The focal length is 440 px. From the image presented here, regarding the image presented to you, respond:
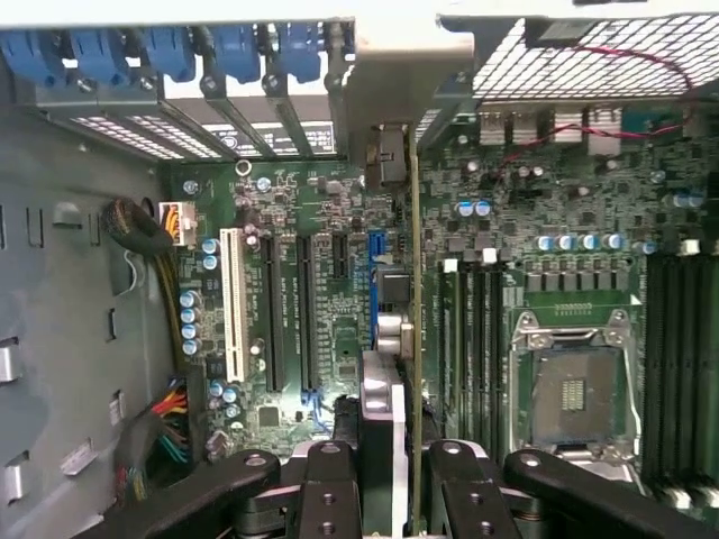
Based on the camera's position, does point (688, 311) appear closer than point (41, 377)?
No

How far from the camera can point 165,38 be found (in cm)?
12.7

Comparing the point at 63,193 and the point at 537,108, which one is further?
the point at 537,108

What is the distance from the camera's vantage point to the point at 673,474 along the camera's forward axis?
265mm

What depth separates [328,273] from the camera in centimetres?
25.6

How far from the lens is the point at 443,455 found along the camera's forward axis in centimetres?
10.3

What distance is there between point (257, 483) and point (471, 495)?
4.3 centimetres

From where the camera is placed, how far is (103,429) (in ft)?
0.622

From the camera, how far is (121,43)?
0.436 feet

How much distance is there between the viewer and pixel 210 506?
0.276 feet

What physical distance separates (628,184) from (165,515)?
0.278 metres

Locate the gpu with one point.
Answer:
(415, 281)

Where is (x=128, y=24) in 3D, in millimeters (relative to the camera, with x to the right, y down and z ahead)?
(-54, -59, 103)

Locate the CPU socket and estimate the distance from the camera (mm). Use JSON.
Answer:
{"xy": [573, 393], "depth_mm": 262}

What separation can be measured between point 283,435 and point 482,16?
23.3 cm

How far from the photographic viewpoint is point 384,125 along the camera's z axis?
0.391 feet

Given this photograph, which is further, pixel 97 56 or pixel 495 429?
pixel 495 429

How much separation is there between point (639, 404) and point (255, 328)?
23.4 cm

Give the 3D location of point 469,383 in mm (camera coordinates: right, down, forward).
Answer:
(65, 64, 260)
